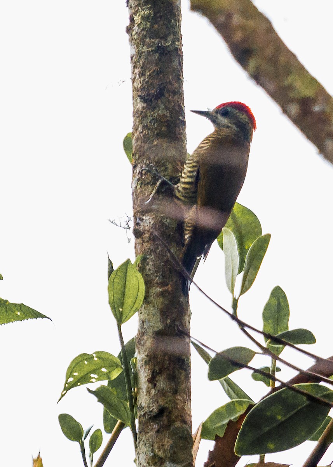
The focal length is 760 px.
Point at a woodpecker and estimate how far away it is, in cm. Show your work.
Position in the image: (213, 180)
Endpoints: (184, 294), (237, 102)
Span in pixels = sqrt((237 - 184)^2 + (294 - 102)^2) = 199 px
Actual span ≈ 16.5 cm
Depth = focal length * actual span / span in pixels = 760 * 16.5 / 199 = 63.0 cm
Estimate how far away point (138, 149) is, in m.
0.513
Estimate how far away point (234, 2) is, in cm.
28.0
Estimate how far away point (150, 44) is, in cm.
53.0
